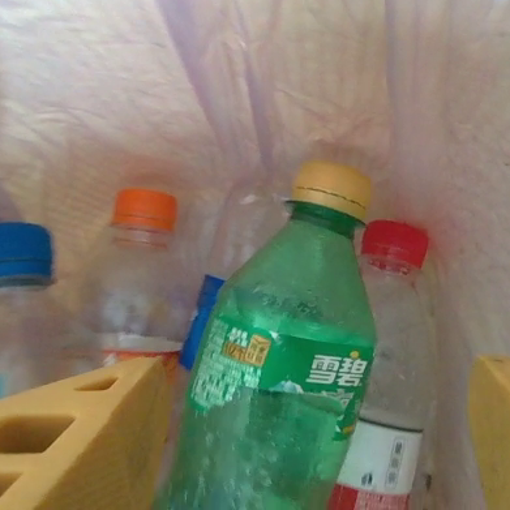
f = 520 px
[request] The green bottle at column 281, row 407 is how far from the camera? Give it in cm.
[reply] 15.7 centimeters
[request] How should I move, left or right, to get my gripper in line with the green bottle?
[reply] left
